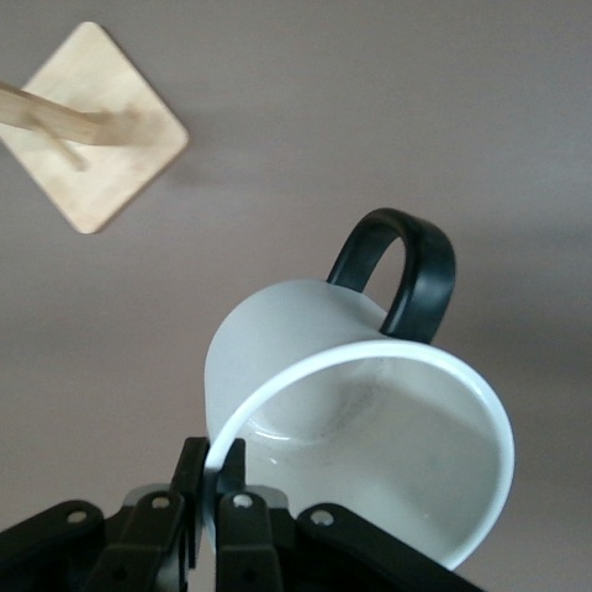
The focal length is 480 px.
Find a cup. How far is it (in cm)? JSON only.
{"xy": [355, 416], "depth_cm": 21.3}
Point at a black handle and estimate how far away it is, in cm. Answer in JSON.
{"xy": [424, 292], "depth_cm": 13.3}
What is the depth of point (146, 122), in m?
0.488
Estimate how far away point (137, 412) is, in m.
0.567
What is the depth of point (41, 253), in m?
0.545
